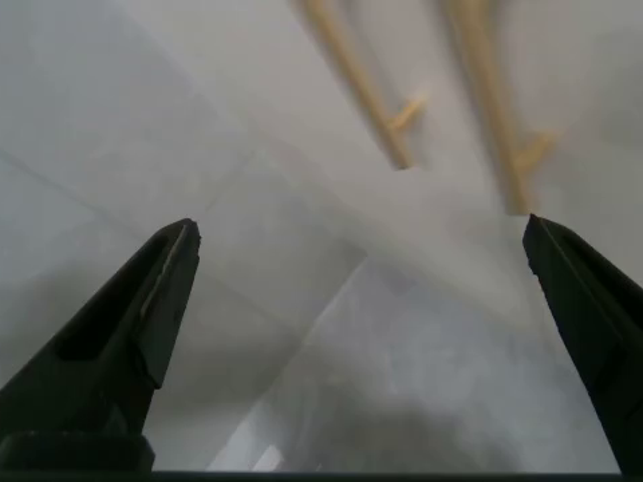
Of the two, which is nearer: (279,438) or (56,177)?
(56,177)

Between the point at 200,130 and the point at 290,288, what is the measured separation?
1.193 feet

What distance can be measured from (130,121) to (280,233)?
316 millimetres

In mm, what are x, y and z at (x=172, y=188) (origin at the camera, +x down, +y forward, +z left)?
(-76, 633, 214)

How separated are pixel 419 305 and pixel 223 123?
0.482m

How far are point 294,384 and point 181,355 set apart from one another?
0.277 meters

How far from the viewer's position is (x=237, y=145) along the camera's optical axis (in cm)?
66.7

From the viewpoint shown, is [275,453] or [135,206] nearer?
[135,206]

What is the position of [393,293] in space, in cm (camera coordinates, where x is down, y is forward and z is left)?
(10.5, 87.1, -14.4)

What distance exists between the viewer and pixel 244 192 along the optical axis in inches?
27.92

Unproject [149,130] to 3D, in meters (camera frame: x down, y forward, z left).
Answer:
(-0.146, 0.580, 0.226)

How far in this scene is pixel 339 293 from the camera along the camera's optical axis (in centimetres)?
95.1

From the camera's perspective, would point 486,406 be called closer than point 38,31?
No

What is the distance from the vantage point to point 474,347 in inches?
29.19

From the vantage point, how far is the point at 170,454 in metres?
0.849

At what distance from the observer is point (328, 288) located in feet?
3.053

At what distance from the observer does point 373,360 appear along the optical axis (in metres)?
0.850

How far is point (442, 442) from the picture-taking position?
724 millimetres

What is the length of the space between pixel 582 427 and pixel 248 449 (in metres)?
0.666

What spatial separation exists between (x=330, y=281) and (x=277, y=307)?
0.128 meters

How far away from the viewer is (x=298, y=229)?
0.812m
